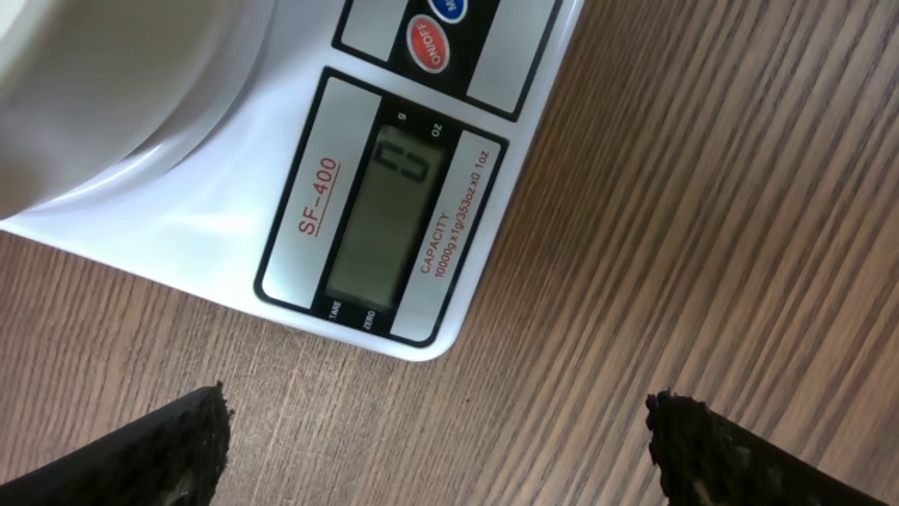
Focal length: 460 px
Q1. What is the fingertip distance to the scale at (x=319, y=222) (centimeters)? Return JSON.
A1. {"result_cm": 6.6}

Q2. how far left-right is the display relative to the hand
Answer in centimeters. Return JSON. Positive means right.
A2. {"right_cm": -1.9}

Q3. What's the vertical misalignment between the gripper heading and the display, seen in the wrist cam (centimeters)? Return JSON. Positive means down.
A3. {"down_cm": -1.9}

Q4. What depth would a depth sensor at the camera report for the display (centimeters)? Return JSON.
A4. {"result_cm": 13.3}

